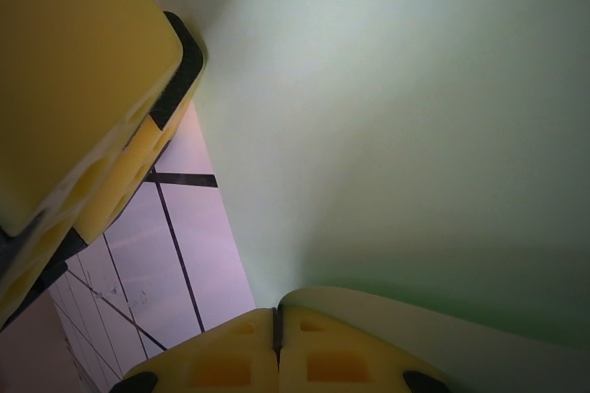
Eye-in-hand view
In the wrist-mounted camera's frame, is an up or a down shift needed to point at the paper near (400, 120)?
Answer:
Up
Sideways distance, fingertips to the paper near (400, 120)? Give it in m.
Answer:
Right by 0.020 metres
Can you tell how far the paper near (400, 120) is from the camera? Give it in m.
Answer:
0.065 metres
